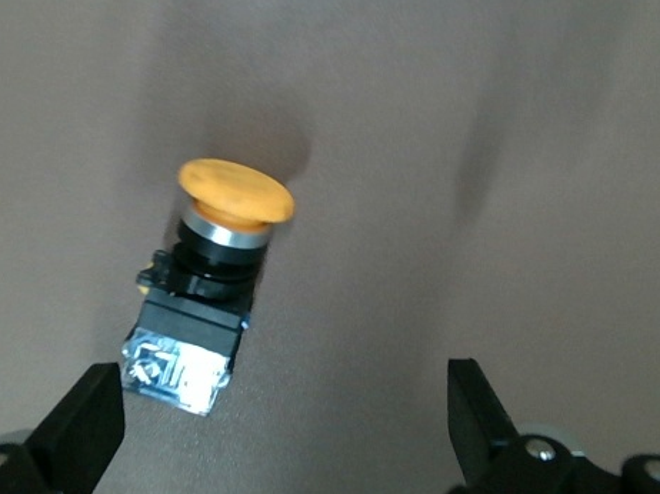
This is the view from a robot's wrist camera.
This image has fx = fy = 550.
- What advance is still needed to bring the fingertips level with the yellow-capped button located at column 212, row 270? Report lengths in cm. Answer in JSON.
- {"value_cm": 1.3}
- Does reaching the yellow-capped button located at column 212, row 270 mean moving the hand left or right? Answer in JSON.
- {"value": "left"}
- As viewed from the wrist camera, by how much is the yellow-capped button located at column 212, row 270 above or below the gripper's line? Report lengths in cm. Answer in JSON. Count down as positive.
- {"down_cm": -2.7}
